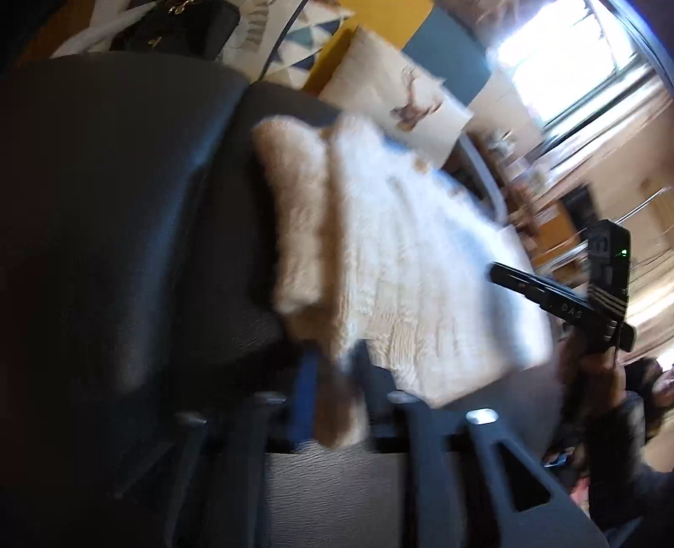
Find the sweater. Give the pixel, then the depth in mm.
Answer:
(421,261), 188 mm

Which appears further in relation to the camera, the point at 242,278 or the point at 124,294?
the point at 242,278

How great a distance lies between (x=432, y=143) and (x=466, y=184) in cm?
67.0

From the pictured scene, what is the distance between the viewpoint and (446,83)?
64.0 centimetres

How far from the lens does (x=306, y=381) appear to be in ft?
0.292

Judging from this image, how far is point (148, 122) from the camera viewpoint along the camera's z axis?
0.150m

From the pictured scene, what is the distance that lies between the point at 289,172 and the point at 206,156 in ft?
0.284

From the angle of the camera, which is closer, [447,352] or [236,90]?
[447,352]

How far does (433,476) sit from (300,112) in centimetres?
33.7

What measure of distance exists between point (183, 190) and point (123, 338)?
0.350 ft

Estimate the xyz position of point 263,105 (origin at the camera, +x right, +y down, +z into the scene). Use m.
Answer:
(-0.076, -0.196, 0.233)

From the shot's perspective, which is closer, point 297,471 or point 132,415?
point 132,415

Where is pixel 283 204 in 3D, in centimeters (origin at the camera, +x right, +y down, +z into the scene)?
(-2.8, -4.4, 14.3)

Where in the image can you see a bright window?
[568,63]

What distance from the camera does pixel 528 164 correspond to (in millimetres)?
1174

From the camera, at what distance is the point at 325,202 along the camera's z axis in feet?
0.476

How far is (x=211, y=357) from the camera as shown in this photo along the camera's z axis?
128 millimetres

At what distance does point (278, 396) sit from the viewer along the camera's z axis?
79 mm

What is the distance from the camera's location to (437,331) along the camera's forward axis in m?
0.175
